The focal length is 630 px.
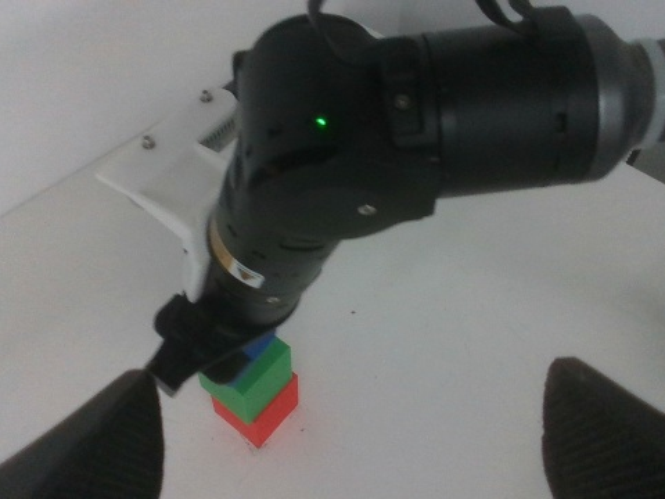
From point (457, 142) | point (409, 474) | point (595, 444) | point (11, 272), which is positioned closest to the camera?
point (595, 444)

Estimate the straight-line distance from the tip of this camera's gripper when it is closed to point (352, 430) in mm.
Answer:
417

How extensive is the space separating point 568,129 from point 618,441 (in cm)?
12.4

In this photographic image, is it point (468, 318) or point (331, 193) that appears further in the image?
point (468, 318)

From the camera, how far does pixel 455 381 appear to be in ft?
1.78

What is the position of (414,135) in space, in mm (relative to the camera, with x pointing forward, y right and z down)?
(192, 25, -35)

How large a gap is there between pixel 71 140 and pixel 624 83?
611mm

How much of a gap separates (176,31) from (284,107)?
21.83 inches

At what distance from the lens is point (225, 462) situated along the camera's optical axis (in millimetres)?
501

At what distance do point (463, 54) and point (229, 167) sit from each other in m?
0.10

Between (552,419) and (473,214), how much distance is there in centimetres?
56.4

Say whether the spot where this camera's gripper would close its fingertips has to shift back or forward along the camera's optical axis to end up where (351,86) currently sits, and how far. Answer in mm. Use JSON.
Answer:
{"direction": "forward", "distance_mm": 78}

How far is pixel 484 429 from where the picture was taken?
0.52m

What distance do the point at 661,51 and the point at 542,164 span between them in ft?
0.18

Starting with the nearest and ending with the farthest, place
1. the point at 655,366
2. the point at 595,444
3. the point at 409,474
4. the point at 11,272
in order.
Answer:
the point at 595,444 < the point at 409,474 < the point at 655,366 < the point at 11,272

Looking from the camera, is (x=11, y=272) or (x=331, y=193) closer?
(x=331, y=193)

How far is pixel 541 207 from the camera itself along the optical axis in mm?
667

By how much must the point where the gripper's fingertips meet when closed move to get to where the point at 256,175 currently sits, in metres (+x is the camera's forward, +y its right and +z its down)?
(0.084, -0.029, -0.053)

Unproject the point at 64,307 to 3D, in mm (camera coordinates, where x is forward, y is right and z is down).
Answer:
(595, -252, 54)

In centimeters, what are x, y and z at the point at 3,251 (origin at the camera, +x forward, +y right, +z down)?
(63.6, -33.0, 0.2)

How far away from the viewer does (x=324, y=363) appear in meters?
0.55

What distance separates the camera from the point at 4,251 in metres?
0.64

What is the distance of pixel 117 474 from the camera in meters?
0.10

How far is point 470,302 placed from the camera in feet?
1.95

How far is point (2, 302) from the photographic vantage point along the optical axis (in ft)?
1.96

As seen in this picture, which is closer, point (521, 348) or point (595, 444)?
point (595, 444)

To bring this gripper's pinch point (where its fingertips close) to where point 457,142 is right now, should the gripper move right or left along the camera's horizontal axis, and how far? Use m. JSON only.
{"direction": "right", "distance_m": 0.034}
